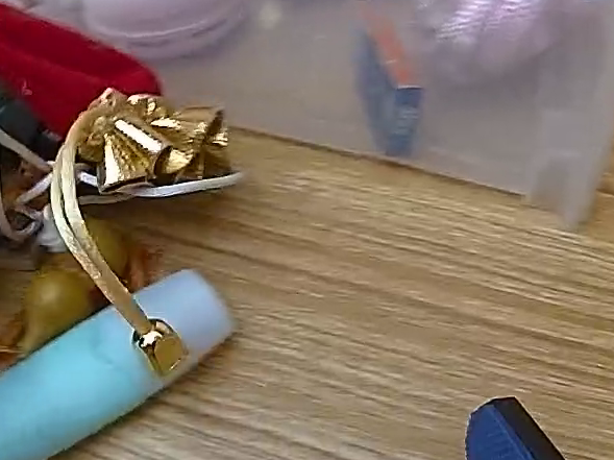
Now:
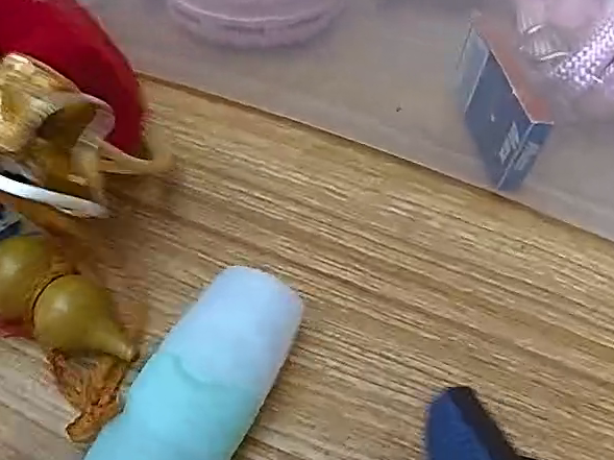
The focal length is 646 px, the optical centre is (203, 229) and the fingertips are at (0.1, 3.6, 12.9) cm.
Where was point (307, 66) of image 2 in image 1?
[214, 69]
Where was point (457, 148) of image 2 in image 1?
[348, 123]
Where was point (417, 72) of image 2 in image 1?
[313, 59]
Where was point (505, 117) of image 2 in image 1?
[381, 87]
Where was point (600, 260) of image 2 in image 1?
[500, 211]
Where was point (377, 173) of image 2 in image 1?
[276, 156]
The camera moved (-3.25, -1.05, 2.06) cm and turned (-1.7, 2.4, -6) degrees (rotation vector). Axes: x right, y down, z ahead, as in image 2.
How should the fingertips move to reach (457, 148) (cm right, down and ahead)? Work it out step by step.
Match in image 1: (348, 123)
Lens distortion: too large to triangulate
Depth ≈ 16.3 cm
Right of the camera ≈ 6.8 cm
Down from the camera ≈ -2.2 cm
From the fingertips = (right, down, depth) - fingertips = (6.8, -2.2, 16.3) - (0.1, 3.6, 12.9) = (6.7, -5.8, 3.4) cm
Between the fingers? no
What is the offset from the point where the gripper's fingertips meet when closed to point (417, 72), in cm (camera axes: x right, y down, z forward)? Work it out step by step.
Match in image 1: (313, 59)
Lens distortion: too large to triangulate
Depth ≈ 15.2 cm
Right of the camera ≈ 5.3 cm
Down from the camera ≈ -3.9 cm
From the fingertips = (right, down, depth) - fingertips = (5.3, -3.9, 15.2) - (0.1, 3.6, 12.9) = (5.2, -7.5, 2.3) cm
Between the fingers? no
